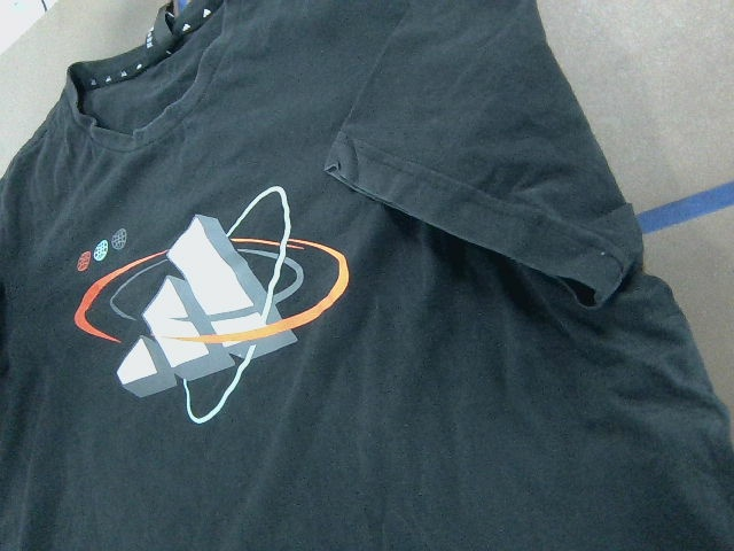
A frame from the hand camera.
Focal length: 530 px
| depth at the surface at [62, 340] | 43.8 cm |
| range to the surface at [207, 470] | 34.2 cm |
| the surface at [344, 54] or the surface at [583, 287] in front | The surface at [583, 287] |
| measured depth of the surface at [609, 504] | 22.7 cm |
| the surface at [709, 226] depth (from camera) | 22.9 cm |
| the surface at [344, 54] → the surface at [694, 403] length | 26.9 cm |
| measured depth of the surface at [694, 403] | 21.6 cm |
